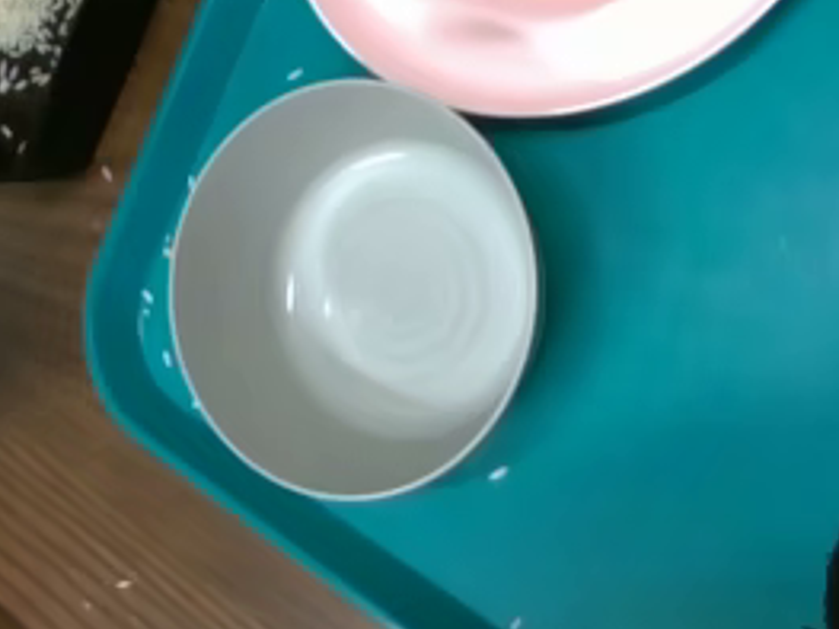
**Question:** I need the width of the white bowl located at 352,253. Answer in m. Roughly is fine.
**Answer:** 0.11 metres.

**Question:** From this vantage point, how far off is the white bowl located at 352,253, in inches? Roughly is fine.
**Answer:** 14 inches.

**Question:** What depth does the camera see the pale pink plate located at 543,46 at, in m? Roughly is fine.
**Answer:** 0.32 metres.

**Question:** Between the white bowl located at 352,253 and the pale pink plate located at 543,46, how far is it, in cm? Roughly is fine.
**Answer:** 9 centimetres.

